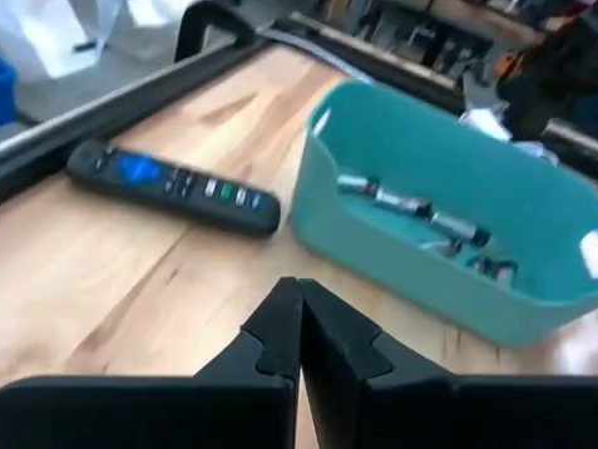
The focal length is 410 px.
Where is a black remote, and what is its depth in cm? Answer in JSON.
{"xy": [169, 187], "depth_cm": 25.6}
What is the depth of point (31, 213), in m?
0.233
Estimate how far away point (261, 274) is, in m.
0.251
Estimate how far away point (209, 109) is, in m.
0.385
